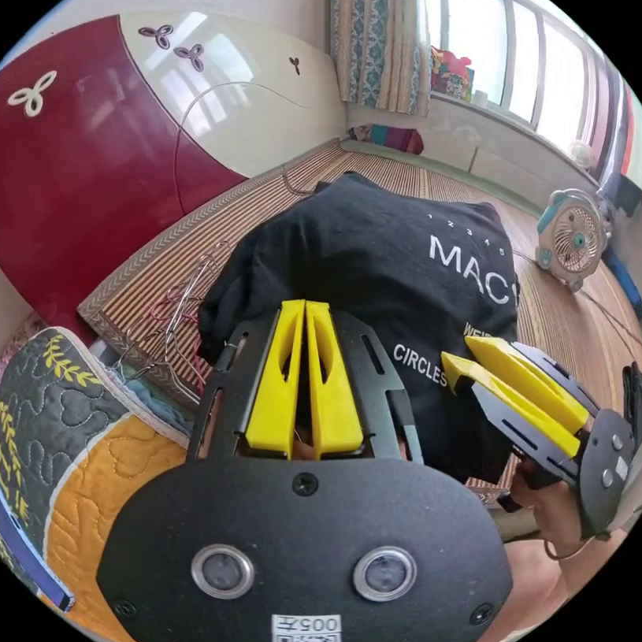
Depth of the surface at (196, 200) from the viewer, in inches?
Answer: About 17.3 inches
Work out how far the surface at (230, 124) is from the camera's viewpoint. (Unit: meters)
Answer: About 0.433 meters
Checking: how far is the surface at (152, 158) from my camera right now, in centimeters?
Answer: About 28.9 centimeters
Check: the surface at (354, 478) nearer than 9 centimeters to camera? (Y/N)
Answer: Y
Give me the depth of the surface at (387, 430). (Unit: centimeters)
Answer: About 6.6 centimeters
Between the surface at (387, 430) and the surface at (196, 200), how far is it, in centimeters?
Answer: About 59.6 centimeters
